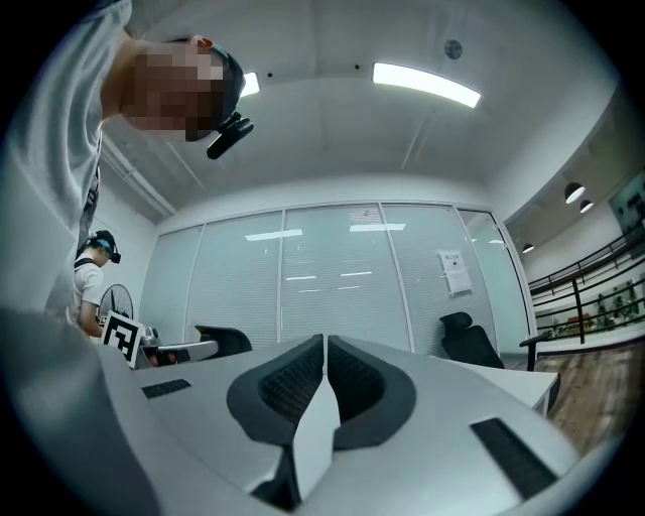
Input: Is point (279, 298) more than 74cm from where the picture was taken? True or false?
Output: true
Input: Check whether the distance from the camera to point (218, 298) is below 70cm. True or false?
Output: false
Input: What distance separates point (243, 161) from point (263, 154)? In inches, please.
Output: 15.7in
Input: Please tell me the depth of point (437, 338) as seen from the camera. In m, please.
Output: 1.134m
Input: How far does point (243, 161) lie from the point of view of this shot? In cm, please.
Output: 223.4cm
